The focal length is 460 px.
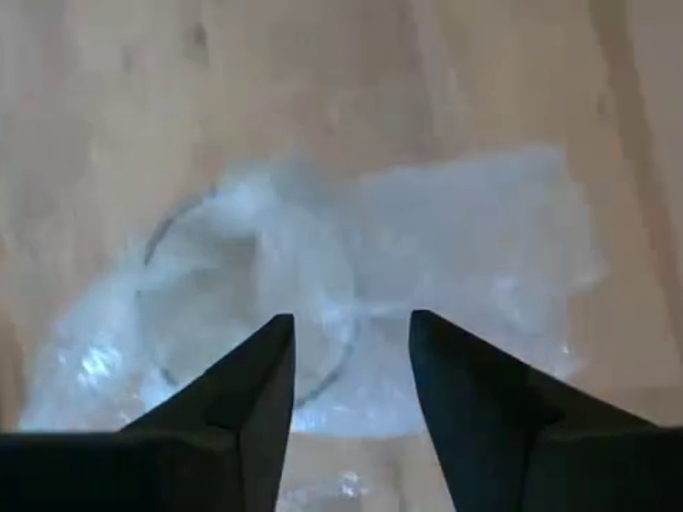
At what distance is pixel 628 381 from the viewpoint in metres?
0.24

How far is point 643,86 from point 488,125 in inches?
3.11

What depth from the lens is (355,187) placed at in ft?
0.85

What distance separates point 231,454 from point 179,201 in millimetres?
243

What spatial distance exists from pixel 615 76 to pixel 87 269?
1.049ft

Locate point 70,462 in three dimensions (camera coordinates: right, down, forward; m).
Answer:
(-0.020, 0.015, 0.032)

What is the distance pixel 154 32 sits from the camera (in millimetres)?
280

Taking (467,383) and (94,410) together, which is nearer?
(467,383)

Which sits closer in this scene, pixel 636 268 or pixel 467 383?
pixel 467 383

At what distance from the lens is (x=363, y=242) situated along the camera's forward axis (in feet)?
0.84

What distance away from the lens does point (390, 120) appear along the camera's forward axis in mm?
261

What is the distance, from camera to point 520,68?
0.25m

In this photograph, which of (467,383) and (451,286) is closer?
(467,383)

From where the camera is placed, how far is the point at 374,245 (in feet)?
0.84

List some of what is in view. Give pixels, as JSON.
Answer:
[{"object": "wrapped mug", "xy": [252, 307]}]

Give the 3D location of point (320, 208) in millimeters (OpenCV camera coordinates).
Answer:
(-12, -27, 261)

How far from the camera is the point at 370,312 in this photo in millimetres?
253

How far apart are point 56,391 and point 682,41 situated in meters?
0.40
